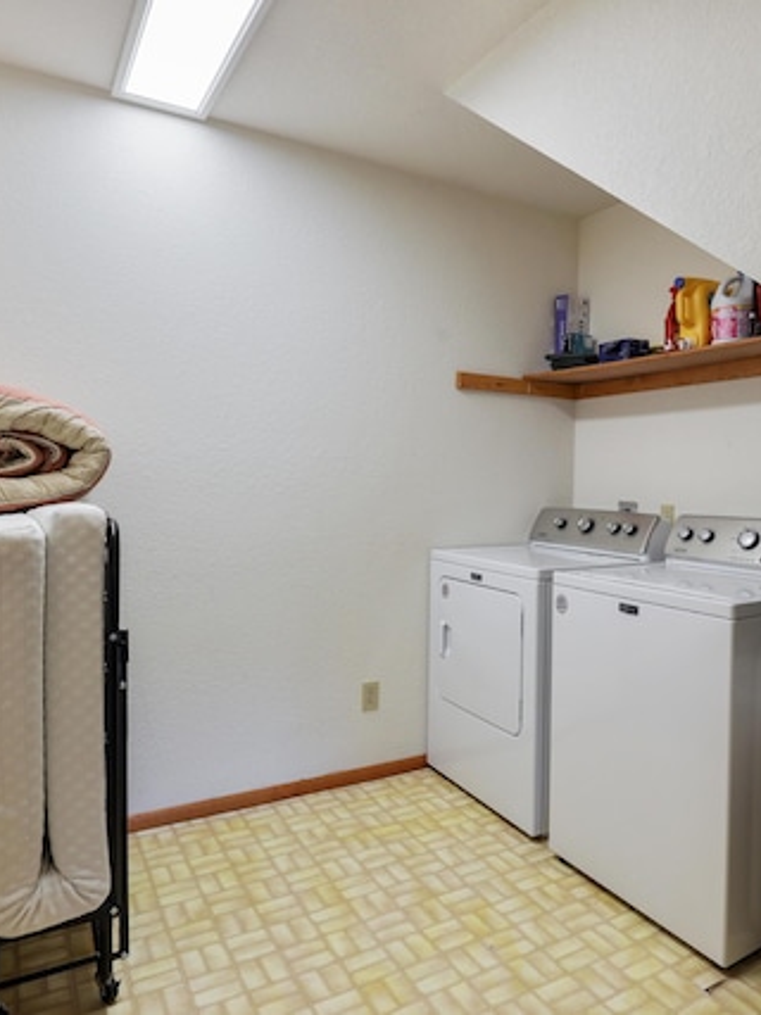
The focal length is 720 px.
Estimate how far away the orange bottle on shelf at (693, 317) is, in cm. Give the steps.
Edge pixels: (697, 277), (688, 348)
Actual size: about 24.3 cm
Size in pixels = sqrt((697 - 688)^2 + (348 - 277)^2) = 72 px
Depth = focal length * actual size / size in pixels = 720 * 24.3 / 72 = 243.0 cm
